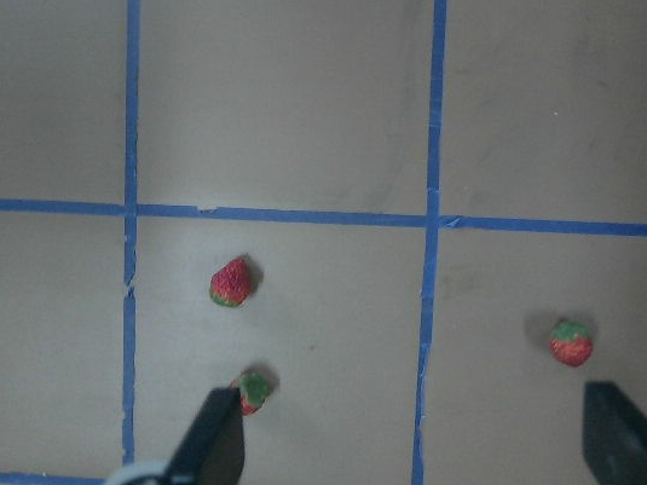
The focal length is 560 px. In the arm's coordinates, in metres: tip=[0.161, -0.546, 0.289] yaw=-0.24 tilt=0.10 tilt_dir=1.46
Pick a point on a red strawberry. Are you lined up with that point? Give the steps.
Red strawberry: pixel (229, 286)
Going straight down, the gripper lands at: (391, 265)
Offset right in the picture ~ -0.125 m
Offset up in the picture ~ -0.011 m
Picture right, in the arm's axes = (cos(yaw), sin(yaw)) = (cos(-0.24), sin(-0.24)) = (0.971, -0.238)
Picture up, in the arm's axes = (-sin(yaw), cos(yaw)) = (0.238, 0.971)
Move = offset right * picture right + offset up * picture up = -0.125 * (0.971, -0.238) + (-0.011) * (0.238, 0.971) = (-0.124, 0.019) m
New position = tip + move = (0.161, -0.546) + (-0.124, 0.019) = (0.037, -0.527) m
Length of the move = sqrt((-0.124)**2 + 0.019**2) = 0.125 m
Lined up (within 0.02 m)? 0.125 >= 0.02, so no
